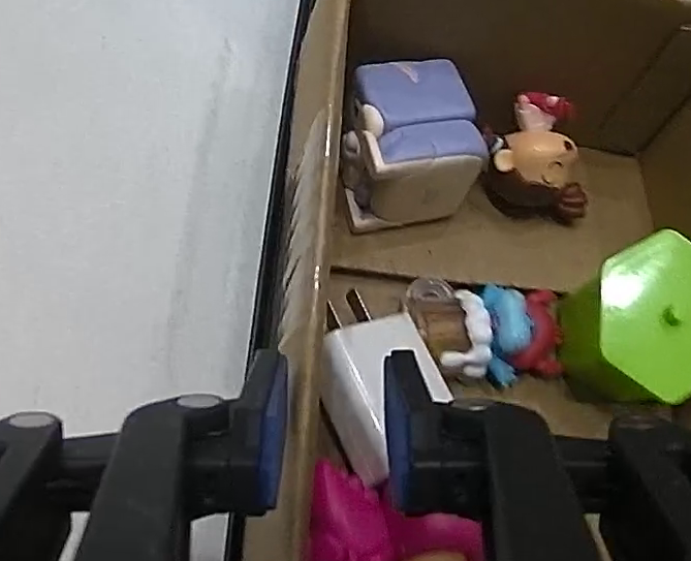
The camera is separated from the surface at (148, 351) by 0.251 m.
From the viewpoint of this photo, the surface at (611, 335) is 0.227 m away.
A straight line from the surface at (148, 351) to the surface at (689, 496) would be 0.203 m long.
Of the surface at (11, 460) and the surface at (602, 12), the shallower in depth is the surface at (11, 460).
